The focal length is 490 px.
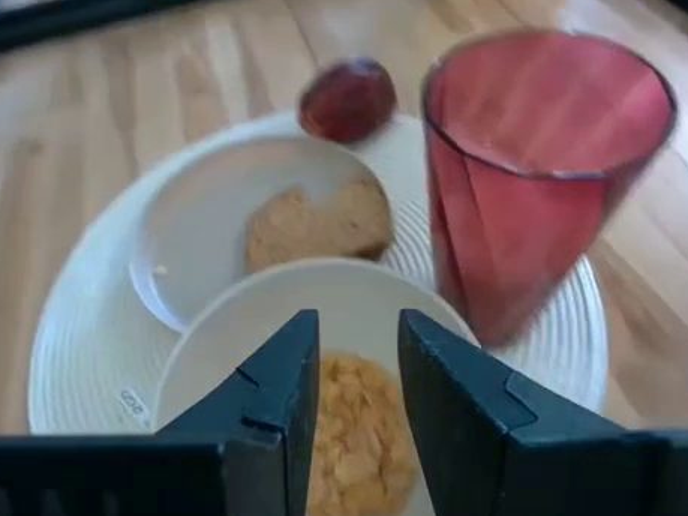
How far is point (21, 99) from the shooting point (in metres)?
0.50

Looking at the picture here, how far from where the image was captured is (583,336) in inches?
11.55

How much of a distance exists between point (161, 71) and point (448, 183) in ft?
1.40

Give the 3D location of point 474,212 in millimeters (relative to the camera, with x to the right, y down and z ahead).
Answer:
(51, -18, 195)

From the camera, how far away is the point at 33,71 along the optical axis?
0.54m

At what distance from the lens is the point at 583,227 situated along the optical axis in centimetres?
18.6

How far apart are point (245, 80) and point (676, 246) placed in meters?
0.39

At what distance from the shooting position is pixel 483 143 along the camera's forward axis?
0.24 meters

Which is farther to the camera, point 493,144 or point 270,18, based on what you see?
point 270,18

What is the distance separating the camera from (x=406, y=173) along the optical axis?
0.38m

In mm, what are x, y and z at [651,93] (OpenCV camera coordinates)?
(113, -60, 182)

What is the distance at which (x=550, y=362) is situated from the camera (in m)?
0.29

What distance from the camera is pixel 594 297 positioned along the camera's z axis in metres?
0.31

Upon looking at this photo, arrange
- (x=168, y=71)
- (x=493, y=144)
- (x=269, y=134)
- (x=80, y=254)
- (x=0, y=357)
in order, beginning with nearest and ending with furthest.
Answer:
(x=493, y=144) < (x=0, y=357) < (x=80, y=254) < (x=269, y=134) < (x=168, y=71)

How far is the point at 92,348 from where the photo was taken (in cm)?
31.6

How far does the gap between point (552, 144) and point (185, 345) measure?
198 mm

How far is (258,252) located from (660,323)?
25.5 cm

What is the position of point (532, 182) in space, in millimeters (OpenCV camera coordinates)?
(63, -25, 166)

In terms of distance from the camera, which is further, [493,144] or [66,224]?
[66,224]

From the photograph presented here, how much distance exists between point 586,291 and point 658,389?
0.217 ft

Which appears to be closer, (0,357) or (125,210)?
(0,357)

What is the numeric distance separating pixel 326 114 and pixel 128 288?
0.19 meters

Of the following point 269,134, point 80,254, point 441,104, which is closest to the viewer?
point 441,104
